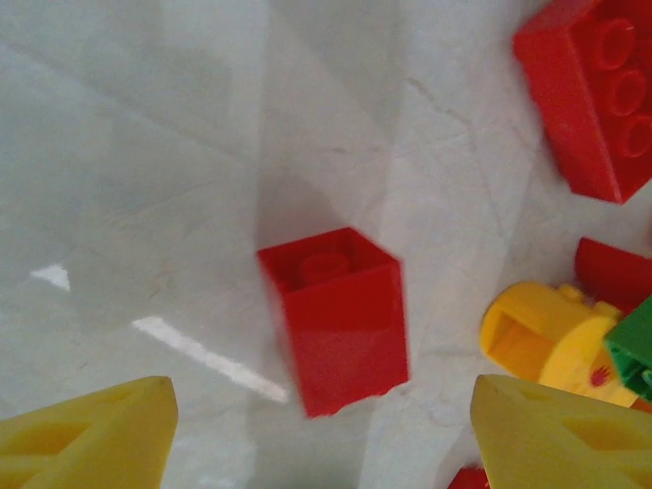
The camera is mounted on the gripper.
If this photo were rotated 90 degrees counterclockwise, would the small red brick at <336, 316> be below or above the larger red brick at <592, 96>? below
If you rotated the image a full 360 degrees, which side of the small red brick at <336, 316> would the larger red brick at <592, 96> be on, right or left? right
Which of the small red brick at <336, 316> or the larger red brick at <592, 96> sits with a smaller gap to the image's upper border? the larger red brick
